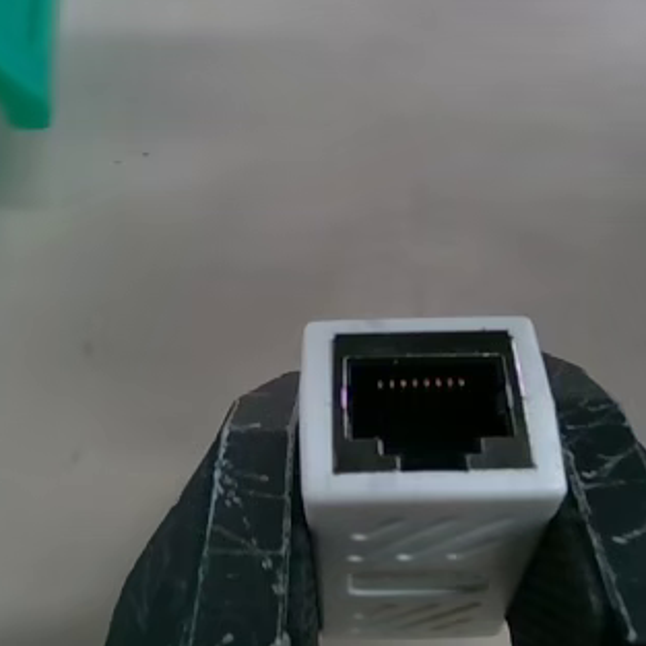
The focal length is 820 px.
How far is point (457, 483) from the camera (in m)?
0.067
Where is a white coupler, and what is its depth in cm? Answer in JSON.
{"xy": [428, 477], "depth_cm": 6.7}
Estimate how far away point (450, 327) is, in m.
0.079
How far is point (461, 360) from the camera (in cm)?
7.6
